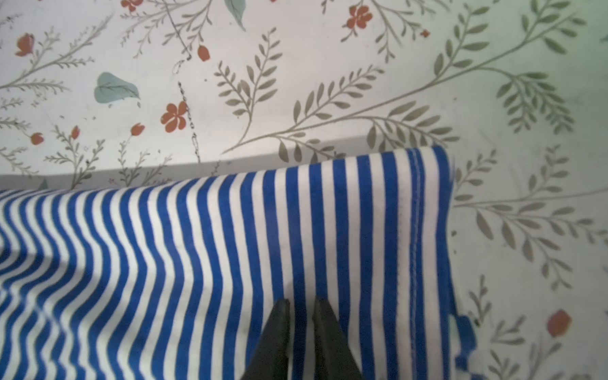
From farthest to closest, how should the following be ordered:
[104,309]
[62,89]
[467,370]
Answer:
[62,89] → [104,309] → [467,370]

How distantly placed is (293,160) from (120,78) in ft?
0.377

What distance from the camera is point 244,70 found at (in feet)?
0.392

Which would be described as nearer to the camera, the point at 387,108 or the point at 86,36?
the point at 387,108

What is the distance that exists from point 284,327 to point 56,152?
0.162 m

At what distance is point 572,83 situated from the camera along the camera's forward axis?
0.095 m

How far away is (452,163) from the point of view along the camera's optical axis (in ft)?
0.325

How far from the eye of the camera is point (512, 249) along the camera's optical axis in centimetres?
9.3

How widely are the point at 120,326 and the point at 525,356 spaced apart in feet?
0.564

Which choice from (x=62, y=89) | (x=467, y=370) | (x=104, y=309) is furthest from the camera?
(x=62, y=89)

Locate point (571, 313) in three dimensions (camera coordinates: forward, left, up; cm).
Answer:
(8.8, -10.1, -4.3)

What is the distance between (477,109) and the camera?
100mm

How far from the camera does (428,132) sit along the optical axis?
0.102m

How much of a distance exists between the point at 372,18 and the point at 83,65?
172 mm

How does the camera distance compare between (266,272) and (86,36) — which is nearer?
(266,272)

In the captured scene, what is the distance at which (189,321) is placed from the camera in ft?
0.350

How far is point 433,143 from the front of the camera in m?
0.101

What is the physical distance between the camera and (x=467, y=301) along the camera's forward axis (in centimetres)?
9.3

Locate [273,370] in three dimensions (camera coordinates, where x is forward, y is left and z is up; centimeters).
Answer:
(6.2, 0.8, -4.5)

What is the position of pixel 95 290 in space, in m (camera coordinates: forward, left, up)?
(0.115, 0.104, -0.047)

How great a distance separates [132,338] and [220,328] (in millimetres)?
43

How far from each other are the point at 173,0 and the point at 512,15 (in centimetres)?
17.8

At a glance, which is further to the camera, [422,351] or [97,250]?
[97,250]
